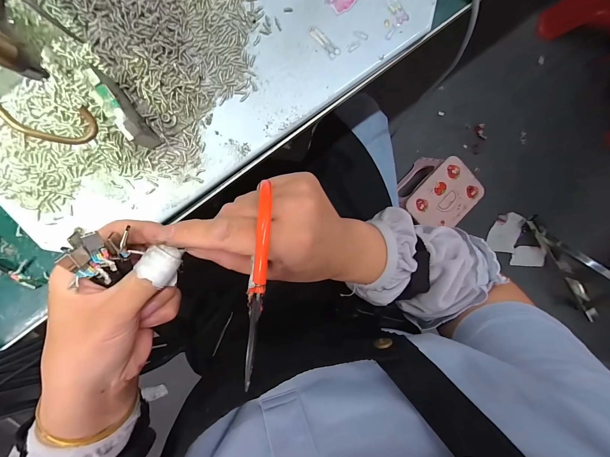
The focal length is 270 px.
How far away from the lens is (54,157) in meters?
0.206

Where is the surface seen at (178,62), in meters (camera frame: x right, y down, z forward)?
(-0.096, -0.126, 0.208)

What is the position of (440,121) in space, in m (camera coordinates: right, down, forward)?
(0.487, -0.387, 0.990)

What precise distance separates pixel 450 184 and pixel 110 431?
3.012 feet

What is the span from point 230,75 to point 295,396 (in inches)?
10.14

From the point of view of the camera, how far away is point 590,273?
934 mm

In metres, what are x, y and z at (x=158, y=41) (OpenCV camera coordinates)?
(-0.108, -0.138, 0.203)

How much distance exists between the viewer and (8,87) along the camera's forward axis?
0.644 ft

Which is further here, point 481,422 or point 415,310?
point 415,310

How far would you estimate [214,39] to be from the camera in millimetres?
212

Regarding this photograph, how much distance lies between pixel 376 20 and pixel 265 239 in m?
0.212

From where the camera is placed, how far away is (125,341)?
0.164 meters

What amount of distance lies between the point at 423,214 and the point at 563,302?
33.53 inches

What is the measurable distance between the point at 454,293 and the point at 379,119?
1.194 ft

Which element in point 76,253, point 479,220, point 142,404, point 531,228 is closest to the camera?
point 76,253

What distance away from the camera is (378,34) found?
0.228 meters

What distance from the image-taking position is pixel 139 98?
0.201 meters

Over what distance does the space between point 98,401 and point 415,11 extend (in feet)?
1.206

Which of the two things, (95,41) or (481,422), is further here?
(95,41)

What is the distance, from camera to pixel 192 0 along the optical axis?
0.206m

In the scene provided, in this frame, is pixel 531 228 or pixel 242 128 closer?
pixel 242 128

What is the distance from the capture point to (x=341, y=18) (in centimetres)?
22.3

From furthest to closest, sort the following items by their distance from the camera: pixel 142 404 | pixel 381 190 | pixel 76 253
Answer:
pixel 381 190 > pixel 142 404 > pixel 76 253
